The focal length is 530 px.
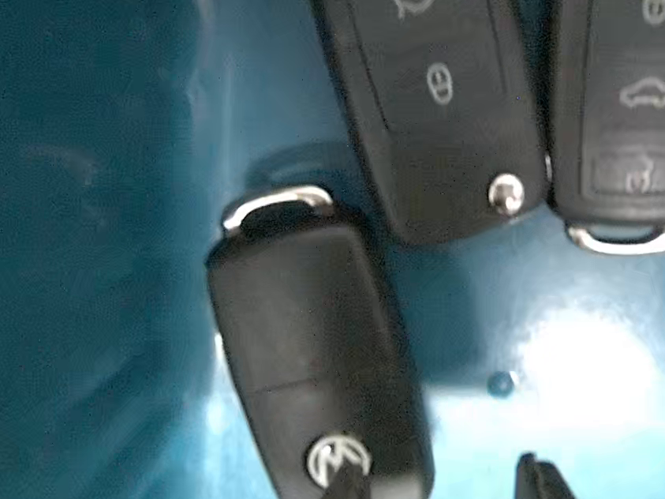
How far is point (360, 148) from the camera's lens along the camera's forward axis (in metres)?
0.085

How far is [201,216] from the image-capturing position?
11.0 cm

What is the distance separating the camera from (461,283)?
0.109 meters

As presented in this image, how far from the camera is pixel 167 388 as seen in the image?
0.115 m

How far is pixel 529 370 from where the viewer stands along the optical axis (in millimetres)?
115

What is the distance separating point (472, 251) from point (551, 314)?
23mm

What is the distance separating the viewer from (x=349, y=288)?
94mm

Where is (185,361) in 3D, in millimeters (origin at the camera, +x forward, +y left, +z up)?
(117, 28, -21)

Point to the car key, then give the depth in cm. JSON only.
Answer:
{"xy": [318, 354], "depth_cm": 9.7}

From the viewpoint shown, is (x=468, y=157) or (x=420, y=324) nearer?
(x=468, y=157)

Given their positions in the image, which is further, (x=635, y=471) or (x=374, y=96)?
(x=635, y=471)

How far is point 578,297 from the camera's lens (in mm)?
108

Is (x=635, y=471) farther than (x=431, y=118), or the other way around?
(x=635, y=471)

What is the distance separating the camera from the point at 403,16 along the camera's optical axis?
0.077 meters

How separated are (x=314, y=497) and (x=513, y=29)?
0.084m

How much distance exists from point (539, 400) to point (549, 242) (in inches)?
1.39

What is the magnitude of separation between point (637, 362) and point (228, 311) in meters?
0.087

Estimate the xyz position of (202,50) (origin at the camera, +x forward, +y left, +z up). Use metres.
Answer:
(0.101, 0.023, 0.035)
